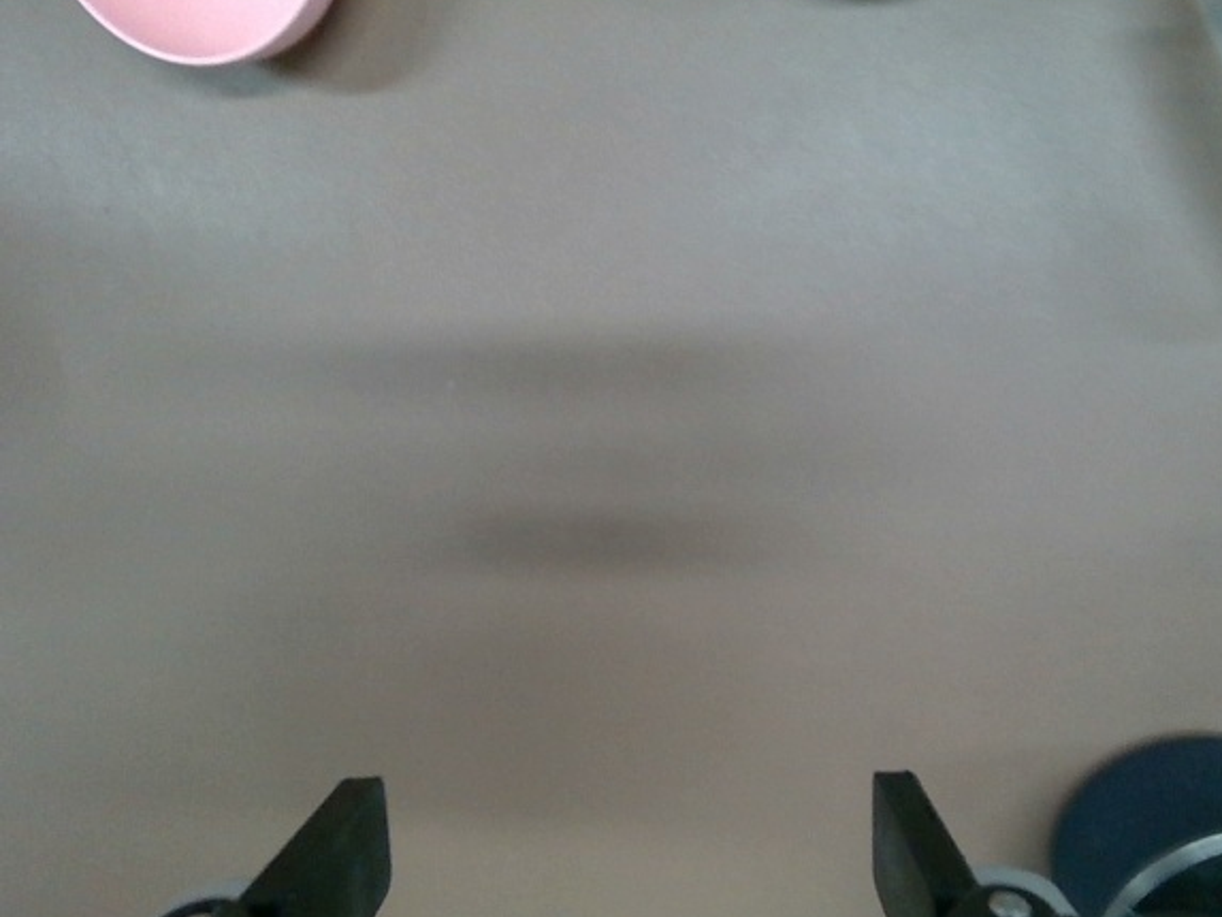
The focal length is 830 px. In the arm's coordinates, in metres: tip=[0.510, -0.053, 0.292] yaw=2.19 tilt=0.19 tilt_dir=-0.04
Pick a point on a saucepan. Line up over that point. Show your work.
Saucepan: at (1208, 834)
Going straight down, the gripper lands at: (725, 450)
Gap right in the picture ~ 0.241 m
Gap up in the picture ~ -0.173 m
Picture right, in the arm's axes = (cos(yaw), sin(yaw)) = (cos(2.19), sin(2.19)) = (-0.580, 0.814)
Picture up, in the arm's axes = (-sin(yaw), cos(yaw)) = (-0.814, -0.580)
Move = gap right * picture right + gap up * picture up = 0.241 * (-0.580, 0.814) + (-0.173) * (-0.814, -0.580) = (0.001, 0.297) m
Target = tip + move = (0.510, -0.053) + (0.001, 0.297) = (0.511, 0.244) m
Distance to move = sqrt(0.001**2 + 0.297**2) = 0.297 m
Lined up before moving (within 0.02 m)? 0.297 >= 0.02, so no
